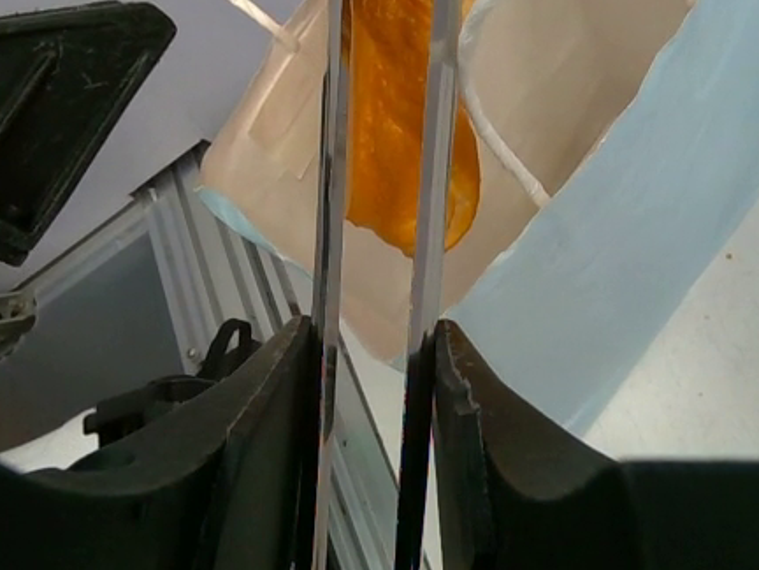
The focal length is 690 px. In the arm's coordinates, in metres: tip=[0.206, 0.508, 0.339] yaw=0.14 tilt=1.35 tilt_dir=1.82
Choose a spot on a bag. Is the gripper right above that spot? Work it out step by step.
Bag: at (584, 95)
Where the gripper would land: (617, 490)
Gap right in the image: about 0.021 m, ignoring height (the point only appears left of the landing spot because of the viewpoint)
Gap up in the image: about 0.219 m
Image right, in the arm's axes = (cos(yaw), sin(yaw)) = (cos(0.14), sin(0.14)) = (0.990, 0.140)
Image up, in the arm's axes = (-sin(yaw), cos(yaw)) = (-0.140, 0.990)
Move = gap right * image right + gap up * image up = 0.021 * (0.990, 0.140) + 0.219 * (-0.140, 0.990) = (-0.010, 0.220) m
Target = tip + move = (0.206, 0.508) + (-0.010, 0.220) = (0.196, 0.728) m
Distance to move = sqrt((-0.010)^2 + 0.220^2) = 0.220 m
Lined up (within 0.02 m)? 0.220 >= 0.02, so no
